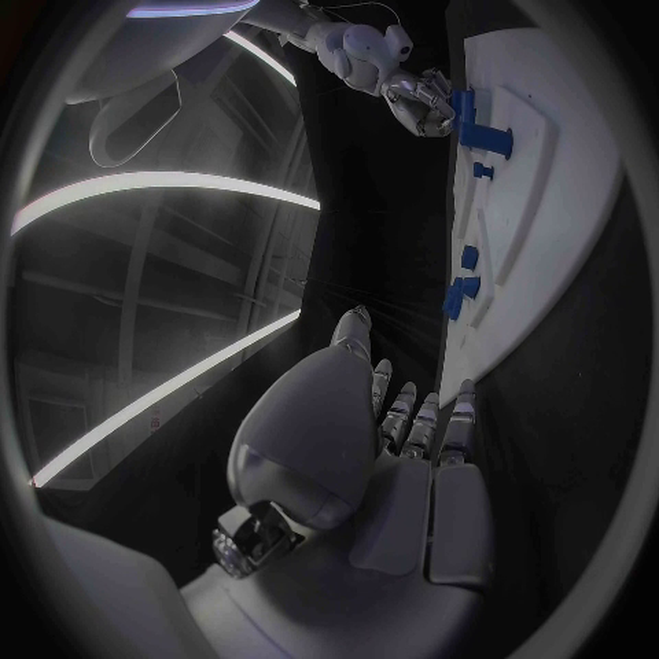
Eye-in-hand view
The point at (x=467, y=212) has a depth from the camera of 8 in.
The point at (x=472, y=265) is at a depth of 6 in.
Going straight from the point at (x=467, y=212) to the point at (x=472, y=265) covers 4 in.
